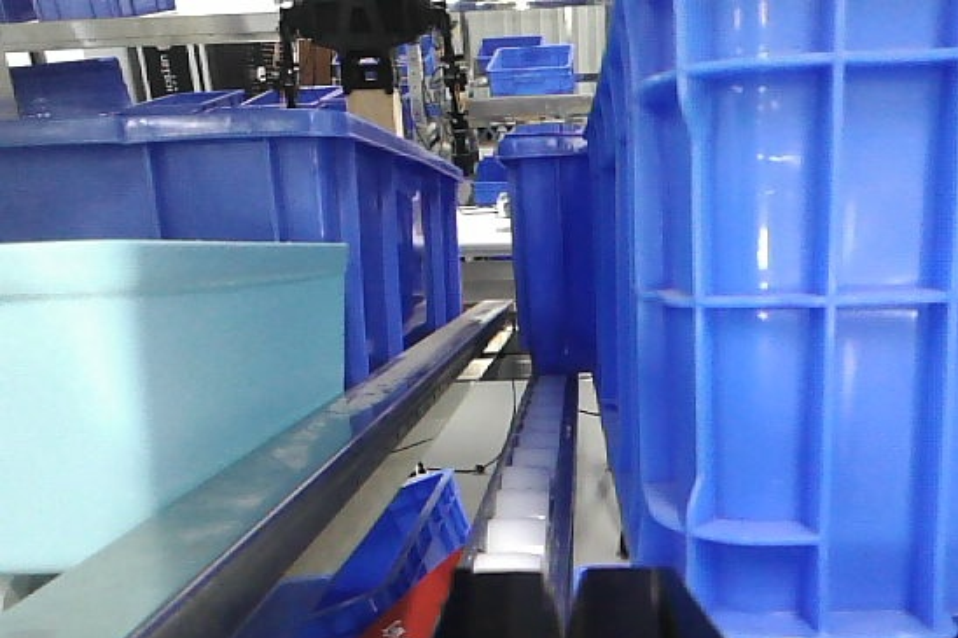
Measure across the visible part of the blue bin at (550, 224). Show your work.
True size ~ 17.7 cm
Edges: (539, 124), (568, 372)
Size in the image = sqrt((568 - 539)**2 + (372 - 124)**2) = 250 px
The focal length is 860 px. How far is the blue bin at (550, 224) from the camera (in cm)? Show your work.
Depth = focal length * true size / size in the image = 860 * 17.7 / 250 = 60.9 cm
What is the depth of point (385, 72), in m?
1.507
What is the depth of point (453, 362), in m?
0.635
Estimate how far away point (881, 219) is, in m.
0.198
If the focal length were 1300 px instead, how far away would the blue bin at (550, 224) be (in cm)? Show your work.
Depth = focal length * true size / size in the image = 1300 * 17.7 / 250 = 92.0 cm
